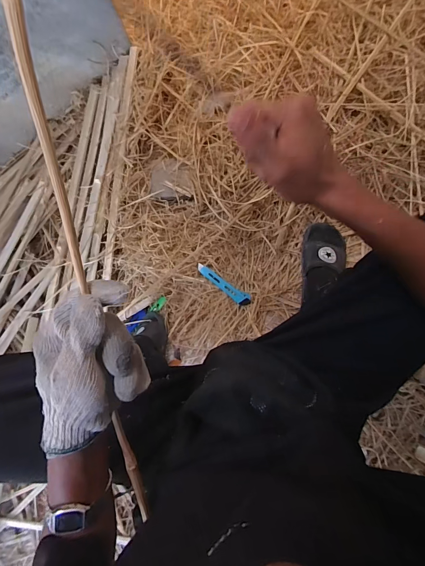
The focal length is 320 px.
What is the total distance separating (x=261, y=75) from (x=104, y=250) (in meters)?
0.567

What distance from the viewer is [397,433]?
2.341 feet

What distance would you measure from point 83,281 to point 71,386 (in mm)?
85

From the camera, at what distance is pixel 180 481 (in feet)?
1.303

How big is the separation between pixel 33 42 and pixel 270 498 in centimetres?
97.2

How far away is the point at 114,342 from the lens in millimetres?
274

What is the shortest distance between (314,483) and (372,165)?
67.1 cm

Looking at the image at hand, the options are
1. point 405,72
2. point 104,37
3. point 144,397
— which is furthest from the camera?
point 104,37

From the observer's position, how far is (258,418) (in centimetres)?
38.9

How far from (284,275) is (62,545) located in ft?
2.132

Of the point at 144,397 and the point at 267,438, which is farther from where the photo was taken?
the point at 144,397

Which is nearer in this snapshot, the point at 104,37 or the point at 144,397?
the point at 144,397

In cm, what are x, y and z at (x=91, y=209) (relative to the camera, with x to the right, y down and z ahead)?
(-32.1, -19.6, 84.9)

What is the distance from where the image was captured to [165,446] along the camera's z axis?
44.6 cm

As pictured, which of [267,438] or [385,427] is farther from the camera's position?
[385,427]

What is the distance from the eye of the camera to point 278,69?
2.413ft

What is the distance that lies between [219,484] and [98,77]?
998mm

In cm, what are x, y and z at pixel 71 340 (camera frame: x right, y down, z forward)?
(-11.3, 4.6, 25.7)

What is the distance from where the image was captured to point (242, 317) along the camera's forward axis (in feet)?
2.607

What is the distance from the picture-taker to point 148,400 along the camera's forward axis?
449 millimetres

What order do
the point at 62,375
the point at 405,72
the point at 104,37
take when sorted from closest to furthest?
the point at 62,375 < the point at 405,72 < the point at 104,37

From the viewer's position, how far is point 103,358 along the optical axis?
27.4 cm

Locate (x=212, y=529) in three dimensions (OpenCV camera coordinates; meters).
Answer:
(0.000, 0.290, 0.377)
